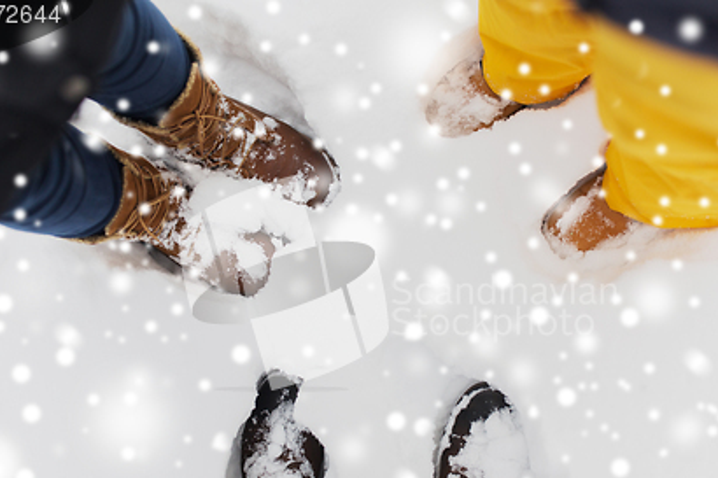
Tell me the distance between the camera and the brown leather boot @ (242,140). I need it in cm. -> It's roughly 67.6 cm from the lens.
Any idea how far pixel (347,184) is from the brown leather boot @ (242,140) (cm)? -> Best guess: 14.9 cm.
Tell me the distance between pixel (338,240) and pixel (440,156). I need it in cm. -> My estimate is 17.3 cm.
